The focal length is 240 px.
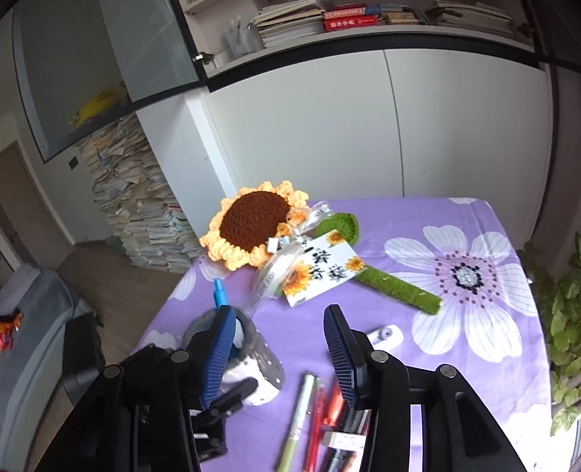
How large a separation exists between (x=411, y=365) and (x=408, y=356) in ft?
0.03

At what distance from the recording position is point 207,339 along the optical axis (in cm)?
8.5

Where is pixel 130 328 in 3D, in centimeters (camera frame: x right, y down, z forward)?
(-88.3, 50.4, 105.1)

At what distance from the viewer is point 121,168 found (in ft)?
3.10

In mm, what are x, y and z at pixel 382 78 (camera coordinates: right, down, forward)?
(225, -384, 463)

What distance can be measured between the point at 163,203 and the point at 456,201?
1.11 metres

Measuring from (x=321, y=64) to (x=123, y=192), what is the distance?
1.15 m

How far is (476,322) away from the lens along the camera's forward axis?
0.21 meters

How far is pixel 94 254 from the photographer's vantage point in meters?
2.01

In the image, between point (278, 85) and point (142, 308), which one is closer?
point (278, 85)

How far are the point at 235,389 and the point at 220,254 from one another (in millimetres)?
250

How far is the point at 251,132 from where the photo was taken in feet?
2.15

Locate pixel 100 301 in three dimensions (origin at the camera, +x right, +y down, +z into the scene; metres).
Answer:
(-1.383, 0.461, 1.310)

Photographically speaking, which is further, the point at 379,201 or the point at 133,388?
the point at 379,201

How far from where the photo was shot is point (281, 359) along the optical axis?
0.25 metres

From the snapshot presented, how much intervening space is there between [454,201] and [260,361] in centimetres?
44.4

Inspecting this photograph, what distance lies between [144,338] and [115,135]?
3.315 feet

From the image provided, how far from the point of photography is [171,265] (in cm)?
130.9

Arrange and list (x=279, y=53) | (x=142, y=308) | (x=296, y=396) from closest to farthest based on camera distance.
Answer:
(x=296, y=396), (x=279, y=53), (x=142, y=308)

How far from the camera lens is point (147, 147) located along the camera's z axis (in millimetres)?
803

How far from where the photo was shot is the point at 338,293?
31.0cm

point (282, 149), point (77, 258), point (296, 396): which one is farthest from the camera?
point (77, 258)

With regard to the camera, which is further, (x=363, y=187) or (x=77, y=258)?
(x=77, y=258)
